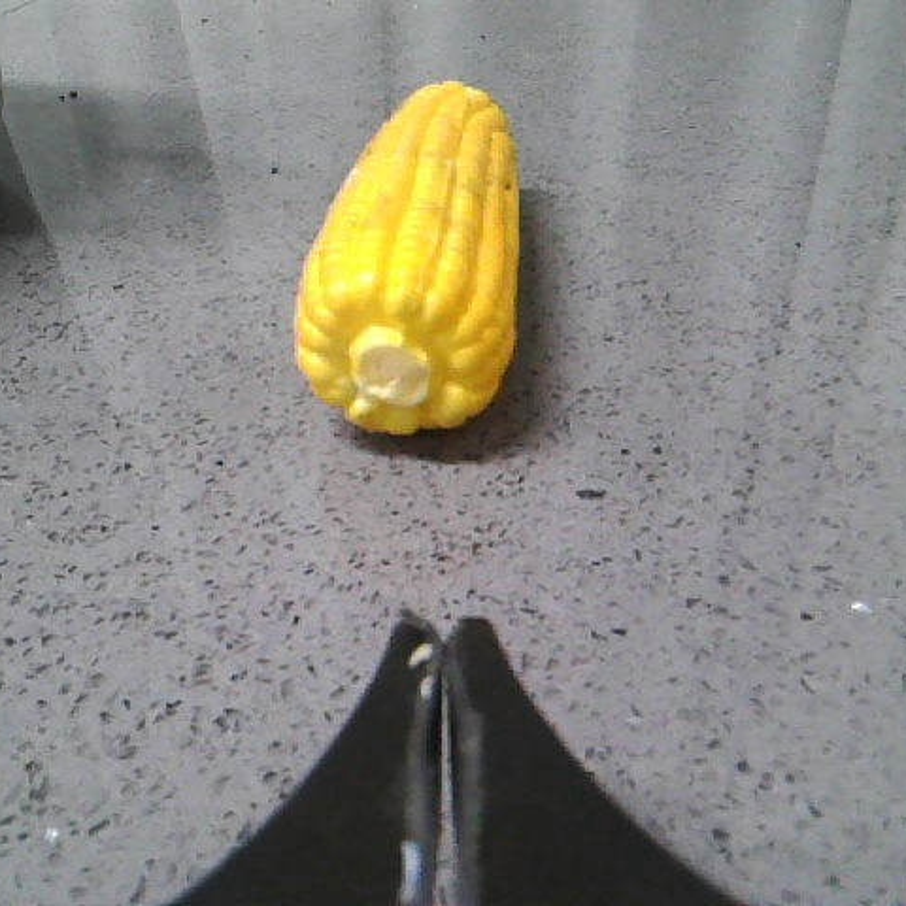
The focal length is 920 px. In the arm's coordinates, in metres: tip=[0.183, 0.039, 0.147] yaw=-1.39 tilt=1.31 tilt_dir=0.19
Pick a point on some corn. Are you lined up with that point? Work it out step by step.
Corn: at (410, 255)
Where the gripper would land if lowered vertically: (457, 858)
Offset right in the image ≈ -0.004 m
Offset up in the image ≈ 0.106 m
Image right, in the arm's axes = (cos(yaw), sin(yaw)) = (cos(-1.39), sin(-1.39)) = (0.180, -0.984)
Image up, in the arm's axes = (-sin(yaw), cos(yaw)) = (0.984, 0.180)
Move = offset right × image right + offset up × image up = -0.004 × (0.180, -0.984) + 0.106 × (0.984, 0.180) = (0.104, 0.023) m
Goal = tip + move = (0.183, 0.039) + (0.104, 0.023) = (0.287, 0.062) m
Length of the move = √(0.104² + 0.023²) = 0.107 m
Lined up (within 0.02 m)? 0.107 ≥ 0.02, so no
